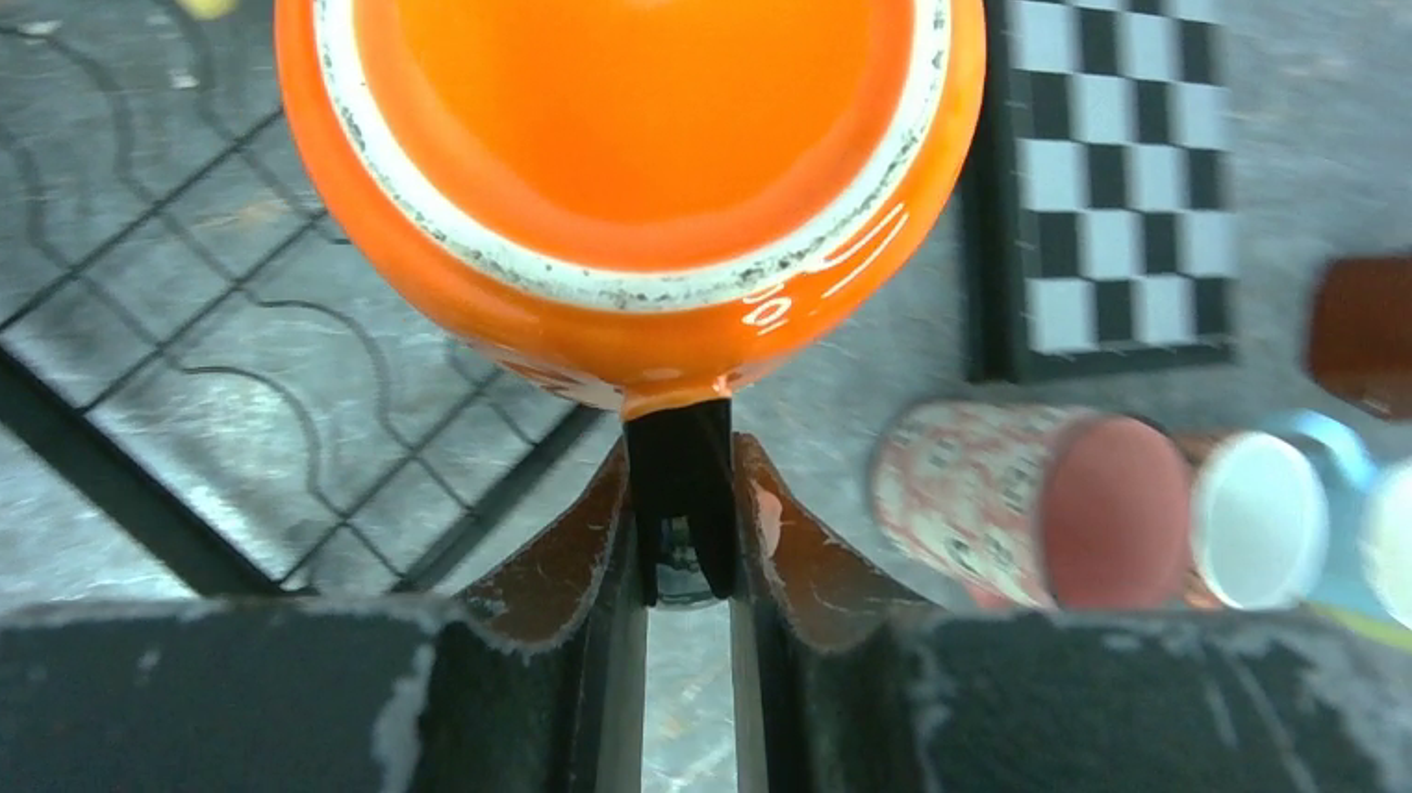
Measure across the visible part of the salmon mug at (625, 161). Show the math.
True size ≈ 8.1 cm
Endpoints: (304, 161), (962, 161)
Apparent size = 962 − 304 = 658 px
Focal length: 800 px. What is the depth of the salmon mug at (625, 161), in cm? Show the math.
Depth = focal length × true size / apparent size = 800 × 8.1 / 658 = 9.8 cm
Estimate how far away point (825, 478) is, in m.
0.400
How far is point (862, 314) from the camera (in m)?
0.409
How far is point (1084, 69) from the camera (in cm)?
41.4
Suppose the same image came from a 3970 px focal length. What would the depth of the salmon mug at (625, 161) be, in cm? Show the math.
Depth = focal length × true size / apparent size = 3970 × 8.1 / 658 = 48.9 cm
